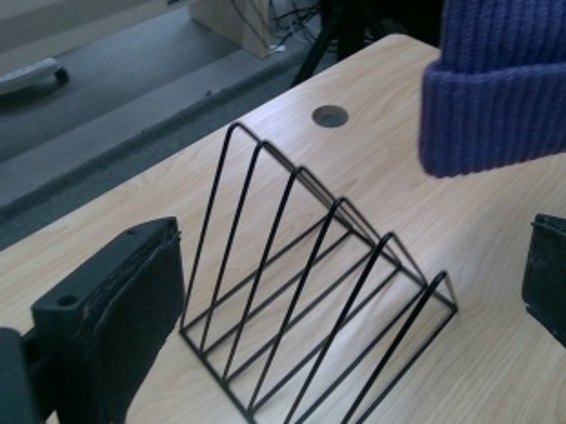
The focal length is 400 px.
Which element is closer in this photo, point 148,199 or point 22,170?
point 148,199

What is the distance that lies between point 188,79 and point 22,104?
635mm

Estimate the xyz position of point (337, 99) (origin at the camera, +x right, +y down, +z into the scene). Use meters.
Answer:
(0.078, -0.158, 0.549)

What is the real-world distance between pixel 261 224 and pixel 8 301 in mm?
247

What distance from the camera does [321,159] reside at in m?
0.47

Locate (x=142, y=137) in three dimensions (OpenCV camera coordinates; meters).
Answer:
(-0.491, -0.264, 1.424)

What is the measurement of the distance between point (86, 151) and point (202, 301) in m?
1.22

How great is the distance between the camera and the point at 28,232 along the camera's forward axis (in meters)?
1.19

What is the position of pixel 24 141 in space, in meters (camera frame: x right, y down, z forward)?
(-0.910, -0.251, 1.448)

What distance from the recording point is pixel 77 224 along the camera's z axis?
0.44 m

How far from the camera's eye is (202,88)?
5.236ft

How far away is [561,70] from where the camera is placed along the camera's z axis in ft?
0.57

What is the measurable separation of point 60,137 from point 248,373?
55.54 inches

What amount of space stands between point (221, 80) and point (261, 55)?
23.7 centimetres

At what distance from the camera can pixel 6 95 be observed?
5.344 ft

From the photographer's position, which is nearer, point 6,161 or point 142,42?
point 6,161

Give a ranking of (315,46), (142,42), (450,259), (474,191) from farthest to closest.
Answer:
(142,42)
(315,46)
(474,191)
(450,259)

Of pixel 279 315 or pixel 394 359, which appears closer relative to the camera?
pixel 394 359

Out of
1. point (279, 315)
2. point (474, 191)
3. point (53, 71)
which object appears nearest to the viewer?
point (279, 315)

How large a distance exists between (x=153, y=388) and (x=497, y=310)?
0.30 metres

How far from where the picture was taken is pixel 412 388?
1.006 ft

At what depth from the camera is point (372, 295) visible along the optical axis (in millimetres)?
354

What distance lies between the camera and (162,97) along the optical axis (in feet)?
5.14
